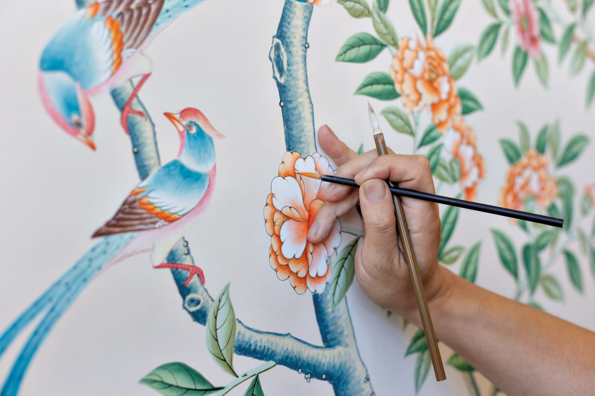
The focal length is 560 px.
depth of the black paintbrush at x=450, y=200 about 37.6 centimetres
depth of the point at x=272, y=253 about 38.5 centimetres
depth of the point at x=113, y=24 about 32.3 centimetres
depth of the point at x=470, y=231 about 54.0 centimetres
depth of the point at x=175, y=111 about 34.7 centimetres
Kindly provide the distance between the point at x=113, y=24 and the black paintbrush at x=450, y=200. about 23.7 centimetres
